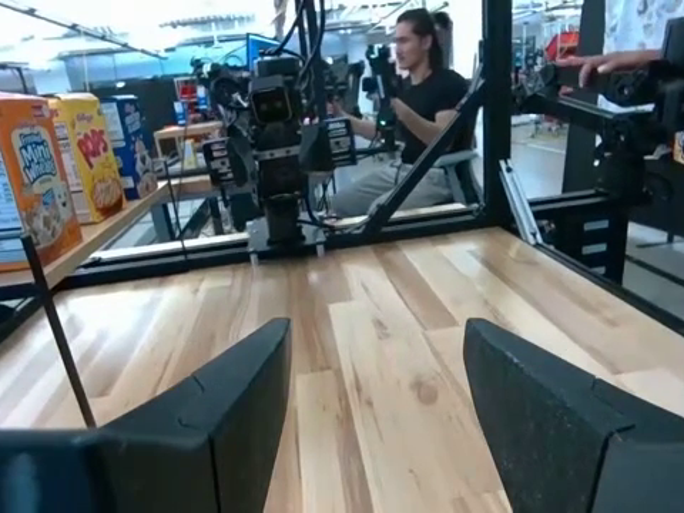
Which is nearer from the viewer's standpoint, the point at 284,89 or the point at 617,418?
the point at 617,418

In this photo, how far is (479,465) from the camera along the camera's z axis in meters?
0.309

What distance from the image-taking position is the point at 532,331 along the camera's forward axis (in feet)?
1.522

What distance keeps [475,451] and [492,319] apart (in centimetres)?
19.8

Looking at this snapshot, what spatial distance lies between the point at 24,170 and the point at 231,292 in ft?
1.113

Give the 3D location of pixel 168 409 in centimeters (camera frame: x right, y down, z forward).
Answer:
(-2.4, 2.1, 6.3)

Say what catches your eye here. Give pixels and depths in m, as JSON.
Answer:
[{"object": "table", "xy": [382, 335], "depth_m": 0.487}]

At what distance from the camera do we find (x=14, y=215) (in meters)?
0.325

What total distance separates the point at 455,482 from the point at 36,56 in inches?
177.82

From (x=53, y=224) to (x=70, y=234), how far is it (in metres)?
0.025

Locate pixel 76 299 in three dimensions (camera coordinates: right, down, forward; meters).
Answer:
(-0.397, 0.065, 0.685)

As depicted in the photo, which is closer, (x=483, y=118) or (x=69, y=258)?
(x=69, y=258)

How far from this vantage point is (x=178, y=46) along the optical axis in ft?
11.823

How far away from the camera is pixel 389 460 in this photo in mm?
322

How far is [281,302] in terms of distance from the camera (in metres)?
0.593

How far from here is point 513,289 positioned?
557 mm

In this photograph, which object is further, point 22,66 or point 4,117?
point 22,66

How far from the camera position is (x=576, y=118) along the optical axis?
0.822 metres
